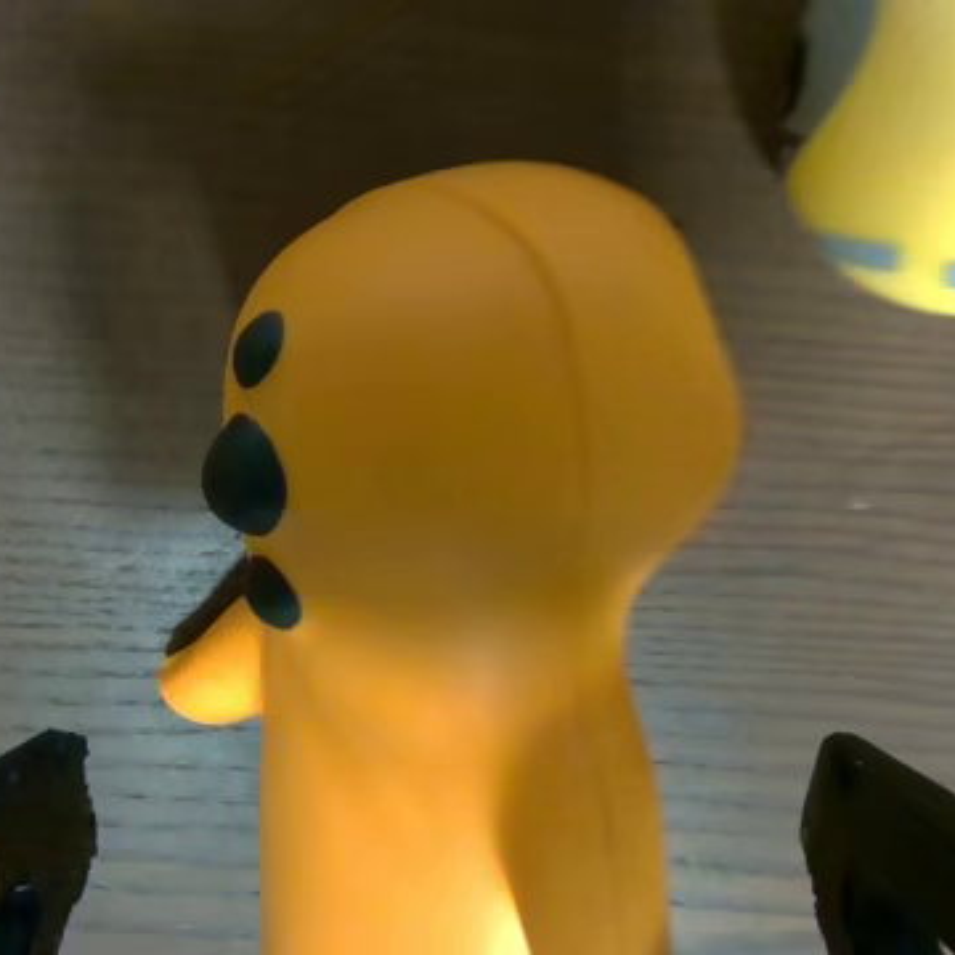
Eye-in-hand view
**Which side of the fingers is the orange toy on, and how far over? Reply in plain English.**
Should be 0.5 centimetres to the right.

**How much does the wrist need to advance for the fingertips to be even with the orange toy? Reply in plain English.**
Approx. 1.2 centimetres.

